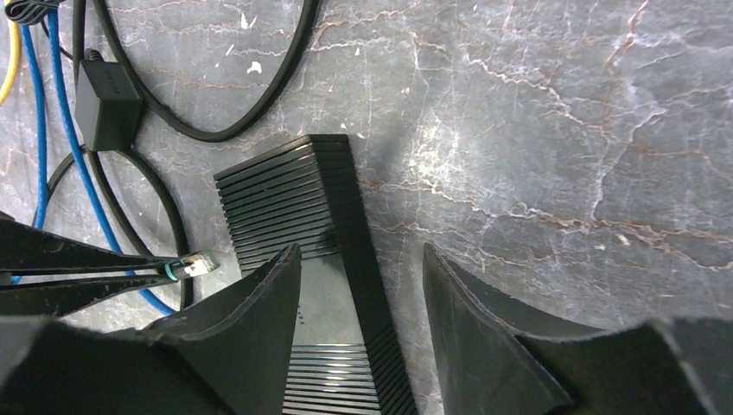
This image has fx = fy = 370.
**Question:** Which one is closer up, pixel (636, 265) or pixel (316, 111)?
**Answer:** pixel (636, 265)

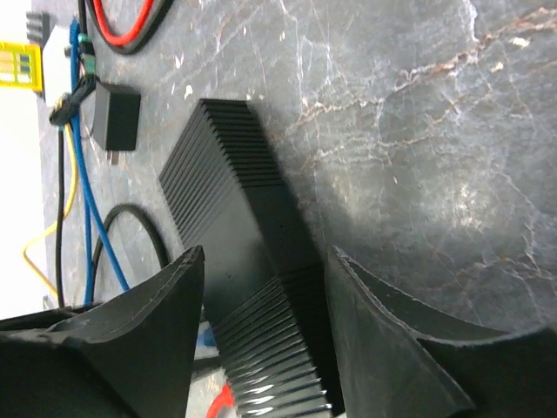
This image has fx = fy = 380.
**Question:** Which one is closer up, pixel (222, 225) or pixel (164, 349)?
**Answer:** pixel (164, 349)

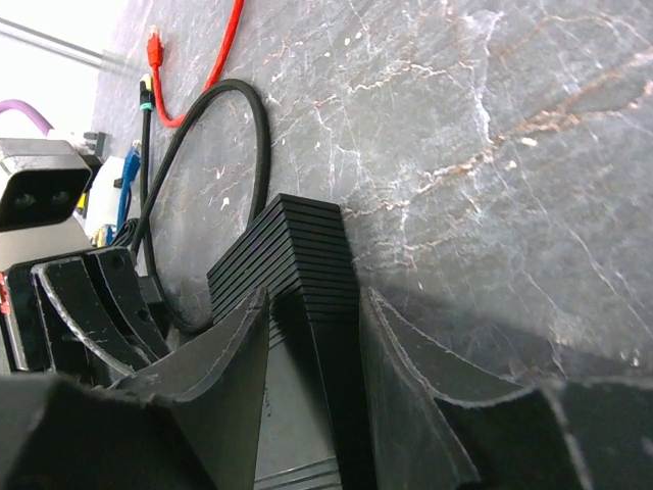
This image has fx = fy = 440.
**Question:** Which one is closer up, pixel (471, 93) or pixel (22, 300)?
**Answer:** pixel (471, 93)

